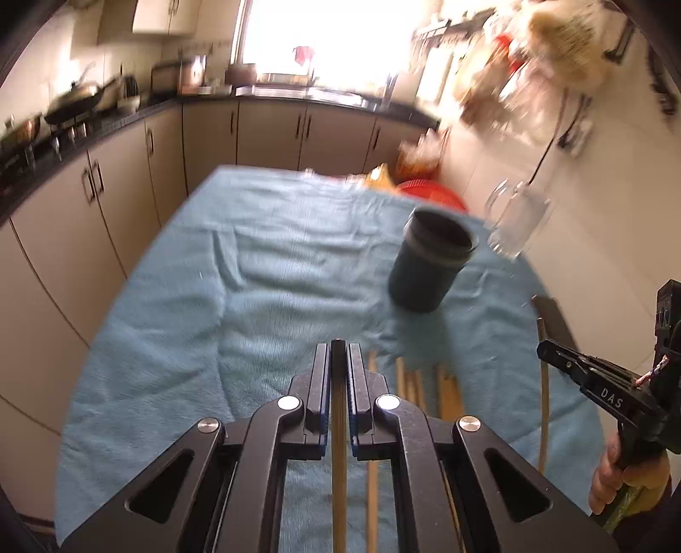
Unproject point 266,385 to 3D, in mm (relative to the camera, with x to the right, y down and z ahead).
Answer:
(-64, 90, 213)

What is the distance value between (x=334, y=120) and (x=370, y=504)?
146.6 centimetres

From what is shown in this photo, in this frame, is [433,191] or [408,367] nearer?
[408,367]

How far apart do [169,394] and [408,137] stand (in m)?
1.493

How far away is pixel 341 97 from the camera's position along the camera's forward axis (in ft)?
4.174

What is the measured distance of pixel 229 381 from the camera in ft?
0.677

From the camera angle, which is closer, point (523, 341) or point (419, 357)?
point (419, 357)

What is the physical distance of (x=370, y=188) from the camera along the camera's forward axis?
0.532m

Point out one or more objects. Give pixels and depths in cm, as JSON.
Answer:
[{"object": "dark perforated utensil holder", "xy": [432, 260], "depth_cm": 25.7}, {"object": "blue cloth", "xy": [273, 272], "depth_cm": 30.7}, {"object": "wooden chopstick", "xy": [339, 447], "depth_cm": 11.0}]

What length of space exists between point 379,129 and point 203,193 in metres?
1.151

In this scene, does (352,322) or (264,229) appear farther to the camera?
(264,229)

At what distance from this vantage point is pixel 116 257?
0.834 metres

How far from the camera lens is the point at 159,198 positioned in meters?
1.121

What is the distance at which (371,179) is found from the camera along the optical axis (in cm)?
81.7

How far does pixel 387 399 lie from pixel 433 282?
0.215 m

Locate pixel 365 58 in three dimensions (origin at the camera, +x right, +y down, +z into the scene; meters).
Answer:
(0.190, -1.609, 1.351)

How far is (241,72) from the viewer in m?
1.173

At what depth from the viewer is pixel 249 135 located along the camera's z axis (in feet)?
4.007
